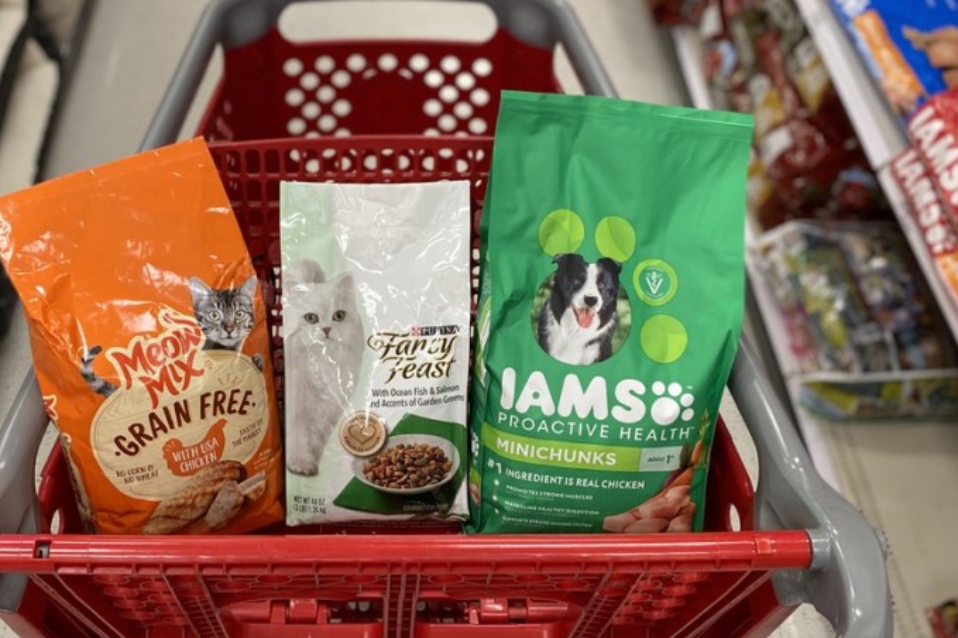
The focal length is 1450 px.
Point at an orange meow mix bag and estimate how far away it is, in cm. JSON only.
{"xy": [150, 342], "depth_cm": 111.9}
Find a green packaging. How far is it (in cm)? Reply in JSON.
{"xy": [604, 315], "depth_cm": 111.5}
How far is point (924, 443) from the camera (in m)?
2.103
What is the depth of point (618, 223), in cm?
112.3
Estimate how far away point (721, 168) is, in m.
1.113
